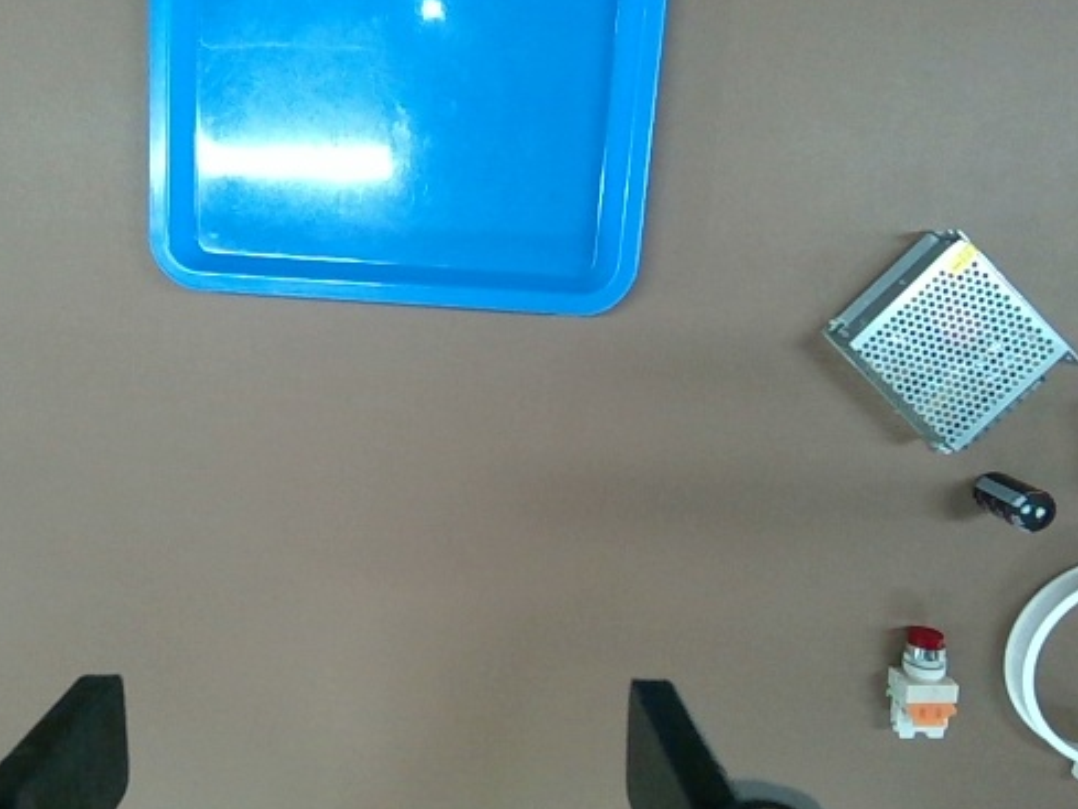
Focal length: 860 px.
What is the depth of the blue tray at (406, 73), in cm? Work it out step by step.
Actual size ≈ 33.2 cm
Opposite edges: (151, 78), (653, 106)
Size in pixels = √((653 - 151)² + (106 - 78)²) = 503 px
Depth = focal length · actual size / size in pixels = 860 · 33.2 / 503 = 56.8 cm
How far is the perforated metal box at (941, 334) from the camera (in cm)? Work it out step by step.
Actual size ≈ 12.3 cm
Opposite edges: (885, 274), (1011, 409)
Size in pixels = √((1011 - 885)² + (409 - 274)²) = 185 px
Depth = focal length · actual size / size in pixels = 860 · 12.3 / 185 = 57.2 cm
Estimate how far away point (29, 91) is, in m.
0.593
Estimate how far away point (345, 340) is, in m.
0.617
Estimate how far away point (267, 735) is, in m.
0.680
